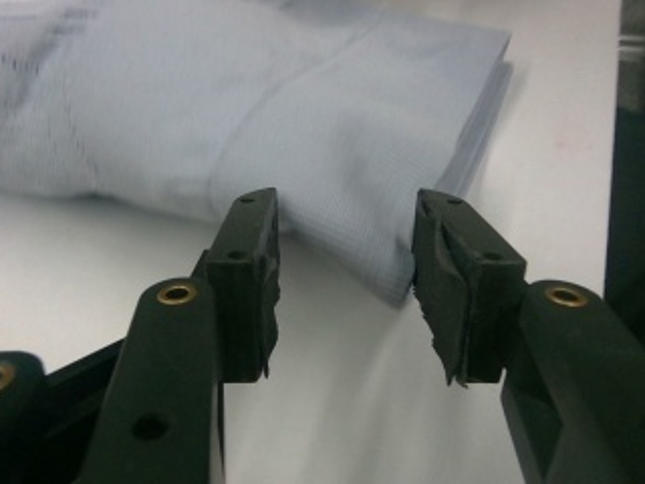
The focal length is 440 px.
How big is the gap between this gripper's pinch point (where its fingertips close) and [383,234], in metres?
0.013

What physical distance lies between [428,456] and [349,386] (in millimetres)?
32

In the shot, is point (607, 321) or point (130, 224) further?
point (130, 224)

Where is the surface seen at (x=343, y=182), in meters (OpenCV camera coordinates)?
(0.006, -0.018, 0.130)

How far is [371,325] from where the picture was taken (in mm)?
154

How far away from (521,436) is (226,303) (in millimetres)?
55

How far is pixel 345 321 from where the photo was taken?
156mm

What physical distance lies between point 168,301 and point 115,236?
135mm

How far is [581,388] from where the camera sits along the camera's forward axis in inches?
2.21

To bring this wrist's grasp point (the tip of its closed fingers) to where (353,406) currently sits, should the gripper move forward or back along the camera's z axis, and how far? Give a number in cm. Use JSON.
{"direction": "forward", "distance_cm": 3.0}

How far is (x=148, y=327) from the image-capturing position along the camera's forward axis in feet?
0.220

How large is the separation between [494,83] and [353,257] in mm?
117

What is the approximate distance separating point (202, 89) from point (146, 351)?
125 mm

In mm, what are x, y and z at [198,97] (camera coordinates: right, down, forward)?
(-46, -53, 160)

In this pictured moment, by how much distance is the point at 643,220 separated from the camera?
0.852 feet

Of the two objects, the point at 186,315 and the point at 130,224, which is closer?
the point at 186,315

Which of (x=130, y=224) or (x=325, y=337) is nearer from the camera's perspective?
(x=325, y=337)

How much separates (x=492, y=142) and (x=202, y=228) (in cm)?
12.8

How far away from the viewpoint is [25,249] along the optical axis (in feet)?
0.646

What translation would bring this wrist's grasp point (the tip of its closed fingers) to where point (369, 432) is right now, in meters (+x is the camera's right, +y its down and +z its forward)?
(0.007, 0.058, 0.026)

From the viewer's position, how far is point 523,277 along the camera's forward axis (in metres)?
0.078

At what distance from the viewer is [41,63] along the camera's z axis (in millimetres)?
171

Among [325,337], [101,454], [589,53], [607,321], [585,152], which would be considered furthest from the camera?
[589,53]

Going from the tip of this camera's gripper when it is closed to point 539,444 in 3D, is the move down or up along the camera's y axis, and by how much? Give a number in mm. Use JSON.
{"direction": "down", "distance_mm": 29}

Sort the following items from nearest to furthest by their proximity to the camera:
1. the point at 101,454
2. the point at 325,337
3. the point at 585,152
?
the point at 101,454 → the point at 325,337 → the point at 585,152

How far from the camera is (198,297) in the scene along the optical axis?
75 mm

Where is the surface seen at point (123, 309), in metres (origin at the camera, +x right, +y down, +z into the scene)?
(-0.079, 0.027, 0.173)
